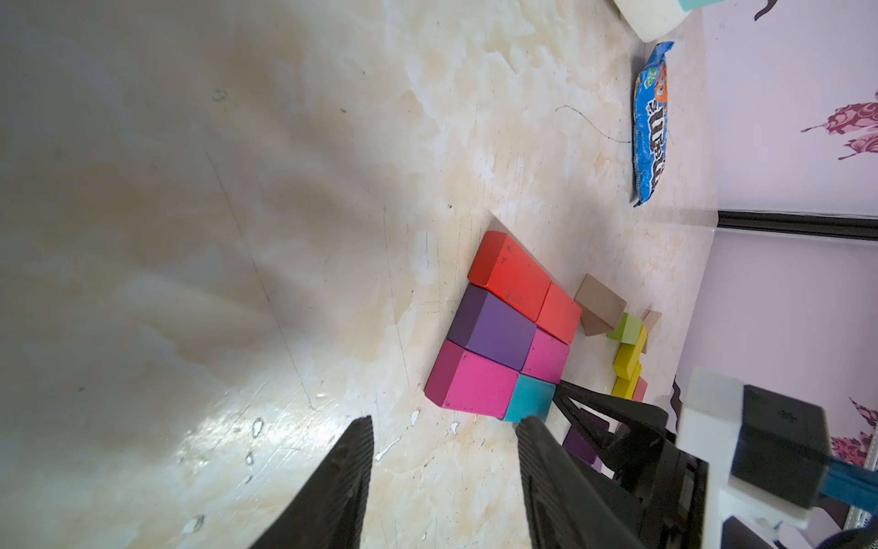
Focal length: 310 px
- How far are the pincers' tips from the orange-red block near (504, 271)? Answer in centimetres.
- It's 8.9 centimetres.
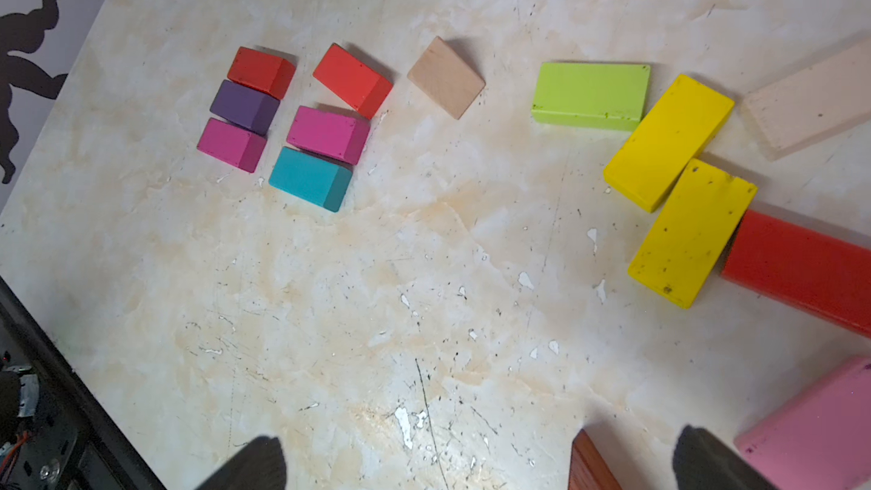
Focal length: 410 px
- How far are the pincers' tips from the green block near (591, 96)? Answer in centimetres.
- It's 18.2 centimetres.
